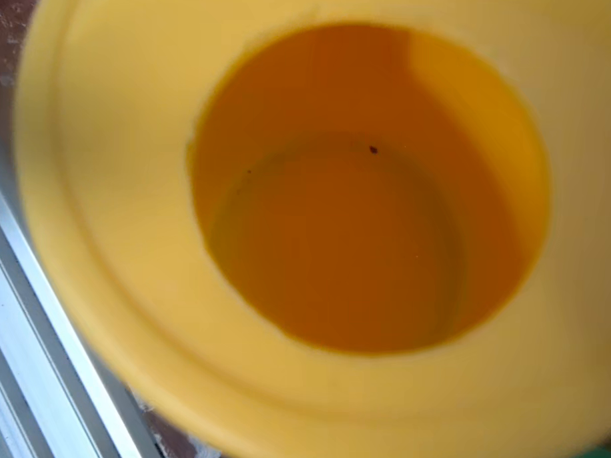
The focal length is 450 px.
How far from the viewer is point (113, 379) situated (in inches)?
8.13

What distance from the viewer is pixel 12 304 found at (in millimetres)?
214

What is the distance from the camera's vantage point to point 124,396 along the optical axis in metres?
0.206

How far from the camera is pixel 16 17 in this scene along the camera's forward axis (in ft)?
0.693

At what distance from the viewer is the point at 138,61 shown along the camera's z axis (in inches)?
2.15

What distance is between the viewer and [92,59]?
0.055 metres

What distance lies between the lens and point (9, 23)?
212 mm

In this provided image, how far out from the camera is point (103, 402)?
20.7 cm

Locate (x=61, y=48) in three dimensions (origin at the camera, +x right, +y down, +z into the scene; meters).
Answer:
(-0.032, -0.022, 0.056)

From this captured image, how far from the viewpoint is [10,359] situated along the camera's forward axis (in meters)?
0.215
